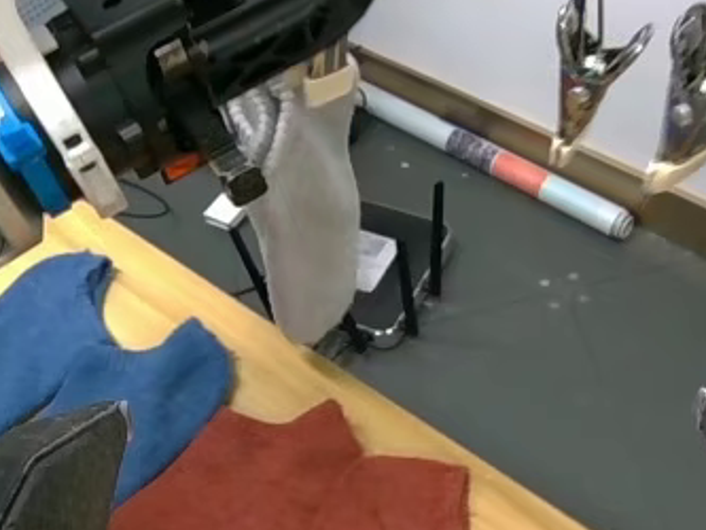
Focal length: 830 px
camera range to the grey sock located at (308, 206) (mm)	369
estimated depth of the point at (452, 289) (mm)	1263
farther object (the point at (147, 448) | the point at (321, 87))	point at (147, 448)
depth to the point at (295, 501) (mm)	392
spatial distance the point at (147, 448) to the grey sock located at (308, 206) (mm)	154
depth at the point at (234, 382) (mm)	442
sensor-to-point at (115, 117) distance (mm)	242
